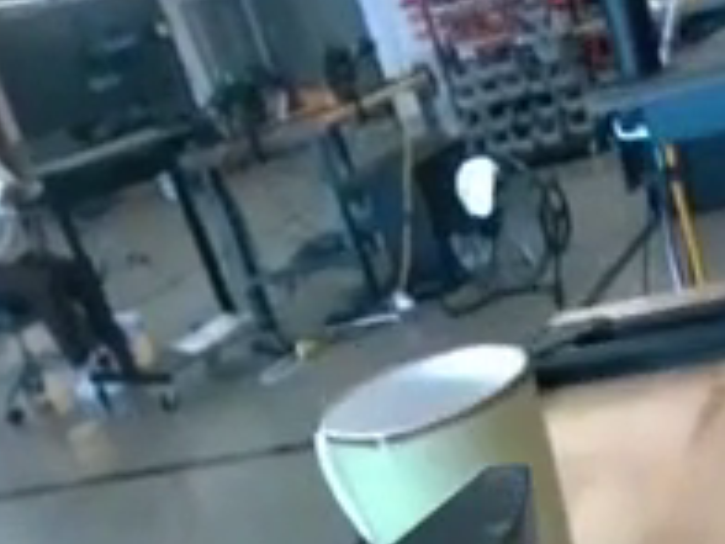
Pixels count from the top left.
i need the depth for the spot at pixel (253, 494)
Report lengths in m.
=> About 2.93 m.
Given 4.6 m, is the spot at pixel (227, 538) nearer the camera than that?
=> Yep.
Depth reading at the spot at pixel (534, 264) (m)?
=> About 3.60 m.
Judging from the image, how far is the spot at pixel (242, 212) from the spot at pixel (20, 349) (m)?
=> About 0.83 m.
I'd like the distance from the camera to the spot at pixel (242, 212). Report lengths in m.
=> About 4.30 m.
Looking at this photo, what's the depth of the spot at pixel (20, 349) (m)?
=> About 4.12 m.
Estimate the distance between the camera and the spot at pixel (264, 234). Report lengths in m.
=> About 4.37 m.
